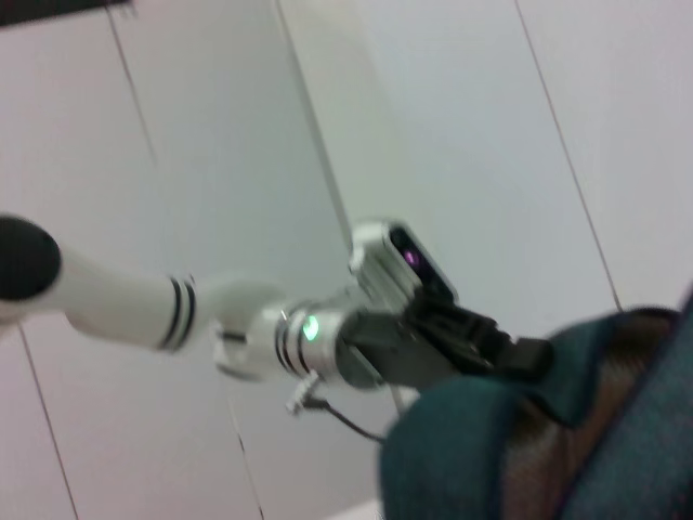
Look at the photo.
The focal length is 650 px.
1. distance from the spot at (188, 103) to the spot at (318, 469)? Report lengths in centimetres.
86.1 centimetres
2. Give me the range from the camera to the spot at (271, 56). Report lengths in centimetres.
151.6 centimetres
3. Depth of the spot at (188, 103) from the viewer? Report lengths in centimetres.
148.0 centimetres
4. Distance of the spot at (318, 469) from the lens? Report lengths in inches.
56.4 inches
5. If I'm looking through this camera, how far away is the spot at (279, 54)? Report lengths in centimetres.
152.0 centimetres
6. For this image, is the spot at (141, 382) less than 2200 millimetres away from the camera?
yes
